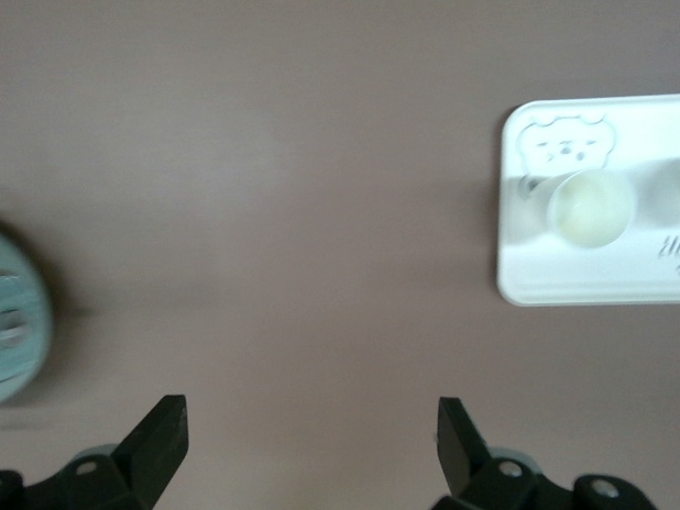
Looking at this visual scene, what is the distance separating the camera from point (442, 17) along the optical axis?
17.58 inches

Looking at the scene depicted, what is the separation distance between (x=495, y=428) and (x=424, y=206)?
0.973ft

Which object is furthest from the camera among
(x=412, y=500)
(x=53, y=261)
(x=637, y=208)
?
(x=412, y=500)

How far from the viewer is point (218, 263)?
51.2cm

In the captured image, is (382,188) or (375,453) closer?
(382,188)

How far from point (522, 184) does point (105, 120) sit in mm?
477

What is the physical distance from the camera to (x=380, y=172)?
48.1 cm

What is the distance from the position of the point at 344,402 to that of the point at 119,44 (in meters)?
0.49

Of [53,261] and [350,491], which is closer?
[53,261]

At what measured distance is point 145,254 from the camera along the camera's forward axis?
51.4 cm

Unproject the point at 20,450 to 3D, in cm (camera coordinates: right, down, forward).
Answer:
(-44.0, 26.9, 57.9)

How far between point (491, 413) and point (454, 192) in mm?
280

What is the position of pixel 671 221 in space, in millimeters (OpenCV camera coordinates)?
(371, -38, 474)

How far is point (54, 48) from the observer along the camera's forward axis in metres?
0.47

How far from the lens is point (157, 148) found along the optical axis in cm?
48.8

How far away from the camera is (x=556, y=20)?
44.2cm

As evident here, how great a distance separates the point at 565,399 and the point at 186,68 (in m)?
0.59

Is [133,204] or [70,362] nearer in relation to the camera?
[133,204]

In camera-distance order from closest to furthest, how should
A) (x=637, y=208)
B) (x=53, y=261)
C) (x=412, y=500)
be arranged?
1. (x=637, y=208)
2. (x=53, y=261)
3. (x=412, y=500)

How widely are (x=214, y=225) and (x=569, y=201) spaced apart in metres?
0.40

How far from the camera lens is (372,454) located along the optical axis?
551 mm

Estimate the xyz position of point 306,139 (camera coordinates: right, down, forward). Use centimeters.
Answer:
(-3.8, -13.0, 47.8)

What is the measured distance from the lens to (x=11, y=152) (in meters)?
0.50
